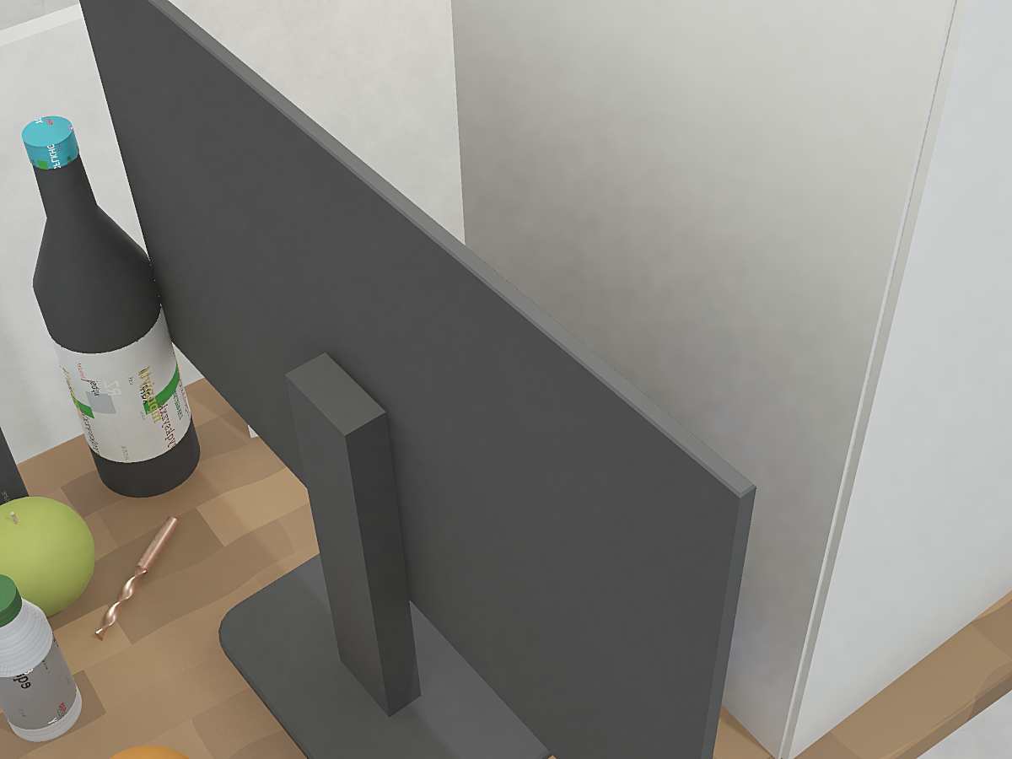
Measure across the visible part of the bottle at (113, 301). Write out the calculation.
Actual span ~ 7.4 cm
Opposite edges: (46, 324), (156, 287)
Apparent span = sqrt((156 - 46)**2 + (324 - 287)**2) = 116 px
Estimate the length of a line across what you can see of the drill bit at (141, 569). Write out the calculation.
Actual span ~ 10.3 cm
Opposite edges: (98, 637), (174, 518)
Apparent span = sqrt((174 - 98)**2 + (637 - 518)**2) = 141 px
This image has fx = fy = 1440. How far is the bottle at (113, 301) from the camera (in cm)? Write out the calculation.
Depth = focal length * actual span / apparent span = 1440 * 7.4 / 116 = 91.9 cm
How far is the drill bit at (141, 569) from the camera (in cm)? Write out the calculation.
Depth = focal length * actual span / apparent span = 1440 * 10.3 / 141 = 105.2 cm
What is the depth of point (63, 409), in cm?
131.5
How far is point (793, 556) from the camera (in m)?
0.77
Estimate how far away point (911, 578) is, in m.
0.83
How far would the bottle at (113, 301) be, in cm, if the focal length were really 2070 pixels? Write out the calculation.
Depth = focal length * actual span / apparent span = 2070 * 7.4 / 116 = 132.1 cm
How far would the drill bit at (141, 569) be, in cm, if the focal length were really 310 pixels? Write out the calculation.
Depth = focal length * actual span / apparent span = 310 * 10.3 / 141 = 22.6 cm
